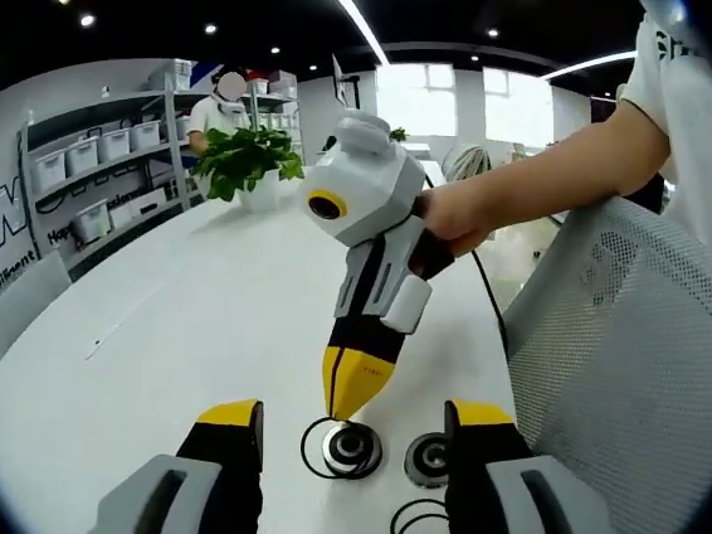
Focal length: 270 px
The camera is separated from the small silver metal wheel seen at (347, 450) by fifteen centimetres.
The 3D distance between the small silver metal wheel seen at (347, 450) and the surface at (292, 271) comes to thirty-two centimetres.
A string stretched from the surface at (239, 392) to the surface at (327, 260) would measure twenty-seven centimetres.
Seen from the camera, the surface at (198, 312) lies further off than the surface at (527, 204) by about fifteen centimetres.
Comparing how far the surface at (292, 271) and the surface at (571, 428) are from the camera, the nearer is the surface at (571, 428).
